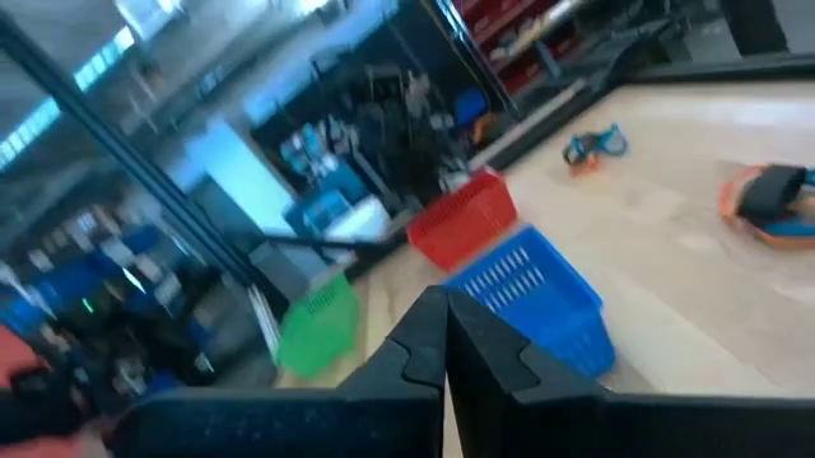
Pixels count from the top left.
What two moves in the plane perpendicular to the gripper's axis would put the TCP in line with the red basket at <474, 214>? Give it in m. 0.072 m right and 0.109 m down
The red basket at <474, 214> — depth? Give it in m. about 0.532 m
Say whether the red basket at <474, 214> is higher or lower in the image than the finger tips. higher
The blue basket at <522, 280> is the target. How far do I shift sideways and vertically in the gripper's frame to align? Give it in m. 0.098 m right and 0.127 m down
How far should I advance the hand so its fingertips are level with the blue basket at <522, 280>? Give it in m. about 0.260 m
